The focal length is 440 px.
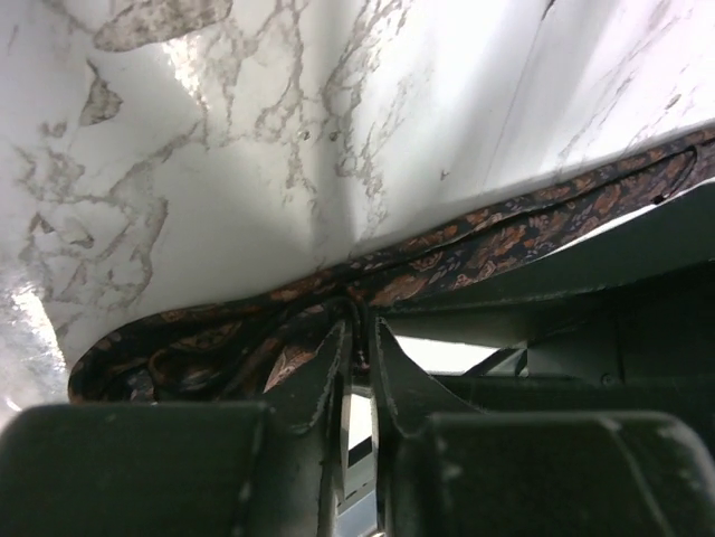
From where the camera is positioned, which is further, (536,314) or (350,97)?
(536,314)

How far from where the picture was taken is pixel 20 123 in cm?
7.5

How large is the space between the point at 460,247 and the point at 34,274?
0.496 feet

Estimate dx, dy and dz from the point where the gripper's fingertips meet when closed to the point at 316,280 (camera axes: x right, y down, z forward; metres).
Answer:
(-0.015, -0.015, 0.003)

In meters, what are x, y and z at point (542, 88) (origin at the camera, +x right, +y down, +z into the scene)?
(0.067, -0.068, 0.164)

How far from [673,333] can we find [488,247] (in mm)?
93

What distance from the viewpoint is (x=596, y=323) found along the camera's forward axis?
14.7 centimetres

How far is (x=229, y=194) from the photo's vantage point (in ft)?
0.364

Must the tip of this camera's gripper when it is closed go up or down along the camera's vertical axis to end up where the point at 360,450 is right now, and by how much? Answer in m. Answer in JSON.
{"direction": "down", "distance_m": 0.122}

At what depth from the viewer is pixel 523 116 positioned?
0.552 feet

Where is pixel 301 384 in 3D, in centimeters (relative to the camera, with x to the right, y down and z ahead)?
(-1.3, 2.3, 8.8)

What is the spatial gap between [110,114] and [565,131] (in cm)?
18.4

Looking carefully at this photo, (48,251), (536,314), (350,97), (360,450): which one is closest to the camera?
(48,251)

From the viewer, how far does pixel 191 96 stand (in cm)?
8.9

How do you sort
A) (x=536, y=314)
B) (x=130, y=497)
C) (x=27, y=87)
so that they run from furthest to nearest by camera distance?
(x=536, y=314), (x=27, y=87), (x=130, y=497)

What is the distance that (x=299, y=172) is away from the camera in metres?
0.120

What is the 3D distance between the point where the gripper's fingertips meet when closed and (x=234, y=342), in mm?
41

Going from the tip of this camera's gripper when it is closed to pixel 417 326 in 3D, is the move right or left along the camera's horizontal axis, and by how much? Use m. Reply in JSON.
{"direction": "right", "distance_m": 0.020}

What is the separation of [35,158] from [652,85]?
26.4 centimetres

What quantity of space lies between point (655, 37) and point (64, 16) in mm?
222

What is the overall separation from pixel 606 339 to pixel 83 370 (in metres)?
0.156

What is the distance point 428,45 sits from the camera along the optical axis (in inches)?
4.63

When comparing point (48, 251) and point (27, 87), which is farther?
point (48, 251)

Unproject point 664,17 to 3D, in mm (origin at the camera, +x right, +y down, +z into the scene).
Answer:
(127, -106, 183)

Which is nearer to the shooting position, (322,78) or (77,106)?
(77,106)

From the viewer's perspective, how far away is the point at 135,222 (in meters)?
0.100

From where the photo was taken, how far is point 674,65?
221 mm
